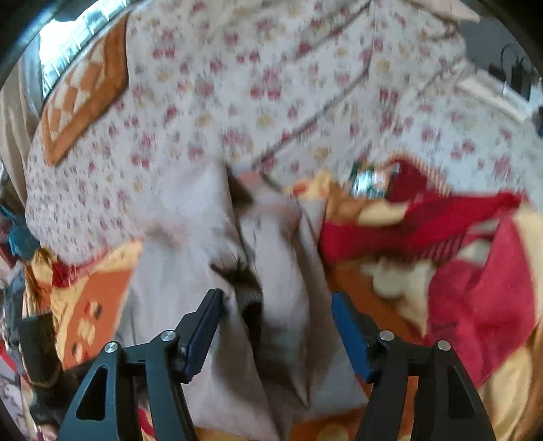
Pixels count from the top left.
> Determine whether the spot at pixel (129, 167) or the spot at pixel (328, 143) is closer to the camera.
The spot at pixel (328, 143).
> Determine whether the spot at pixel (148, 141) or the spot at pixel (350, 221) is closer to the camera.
The spot at pixel (350, 221).
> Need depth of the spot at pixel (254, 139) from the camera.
28.9 cm.
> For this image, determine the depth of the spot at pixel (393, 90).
22.9 cm.
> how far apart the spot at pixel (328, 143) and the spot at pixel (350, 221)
13.3 cm.
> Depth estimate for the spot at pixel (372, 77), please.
22.4 cm.
